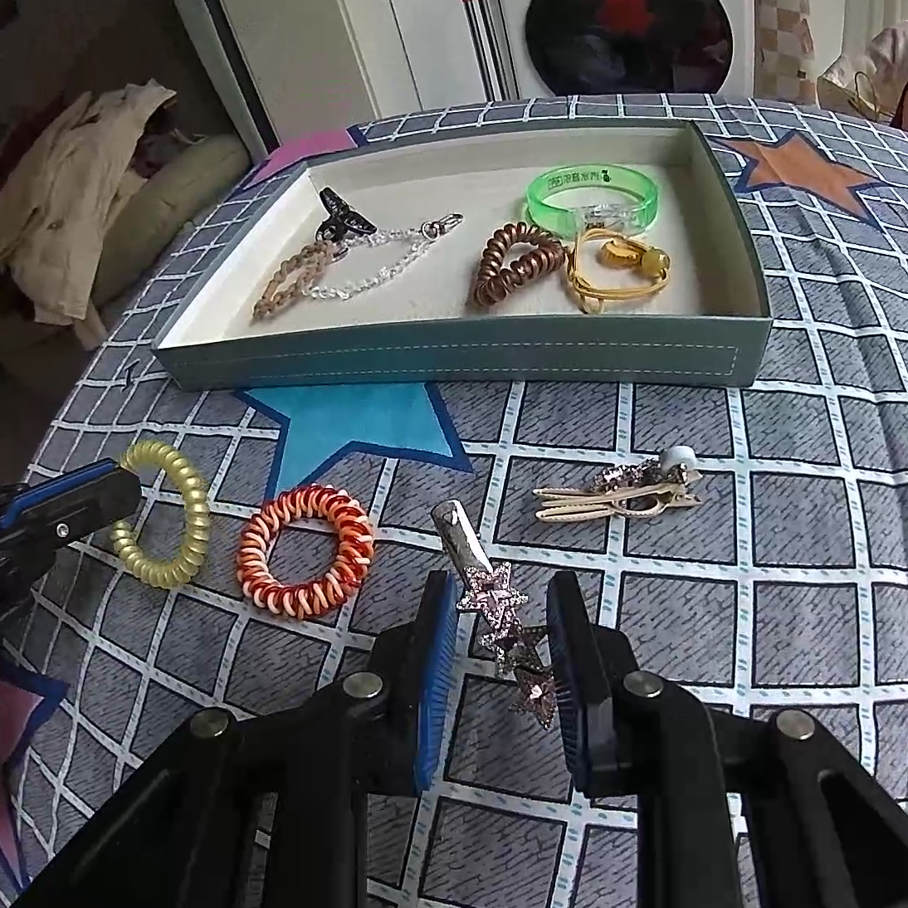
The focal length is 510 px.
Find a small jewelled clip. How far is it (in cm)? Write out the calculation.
Location: (638, 490)
Edges: (535, 514), (699, 472)
Apparent size = √((699 - 535)² + (514 - 472)²) = 169 px
Real size ≈ 5.6 cm
Distance = focal length × real size / apparent size = 510 × 5.6 / 169 = 16.9 cm
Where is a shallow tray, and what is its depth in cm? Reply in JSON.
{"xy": [417, 326], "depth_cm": 18.3}
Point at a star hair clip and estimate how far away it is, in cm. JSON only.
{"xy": [491, 596], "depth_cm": 12.9}
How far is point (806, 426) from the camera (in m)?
0.168
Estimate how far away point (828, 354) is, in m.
0.183
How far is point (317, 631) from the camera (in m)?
0.161
